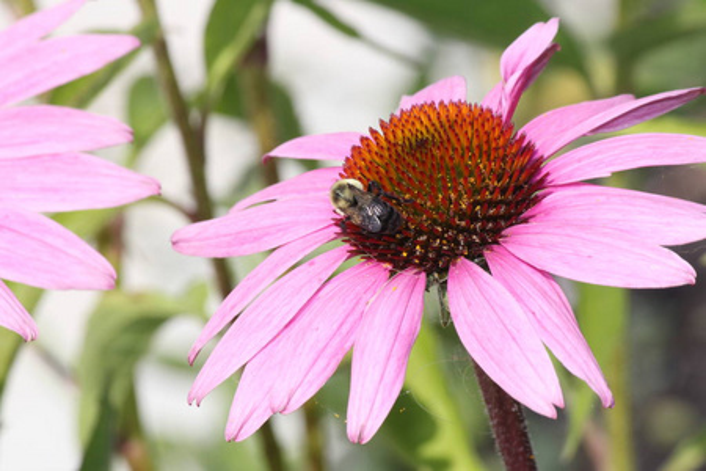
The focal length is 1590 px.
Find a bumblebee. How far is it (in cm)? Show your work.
Location: (366, 206)
Edges: (331, 187), (399, 226)
Size in the image = sqrt((399 - 331)**2 + (226 - 187)**2) = 78 px
Real size ~ 1.4 cm
Depth = focal length * real size / size in the image = 1590 * 1.4 / 78 = 28.5 cm
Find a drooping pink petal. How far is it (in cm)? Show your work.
Location: (596, 255)
Edges: (501, 239), (695, 275)
Size in the image = sqrt((695 - 501)**2 + (275 - 239)**2) = 197 px
Real size ~ 3.1 cm
Depth = focal length * real size / size in the image = 1590 * 3.1 / 197 = 25.0 cm
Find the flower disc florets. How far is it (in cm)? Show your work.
Location: (443, 184)
Edges: (342, 230), (531, 143)
Size in the image = sqrt((531 - 342)**2 + (230 - 143)**2) = 208 px
Real size ~ 3.7 cm
Depth = focal length * real size / size in the image = 1590 * 3.7 / 208 = 28.3 cm
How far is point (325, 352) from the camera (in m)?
0.26
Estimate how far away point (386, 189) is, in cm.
29.0
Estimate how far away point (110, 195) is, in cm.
27.9
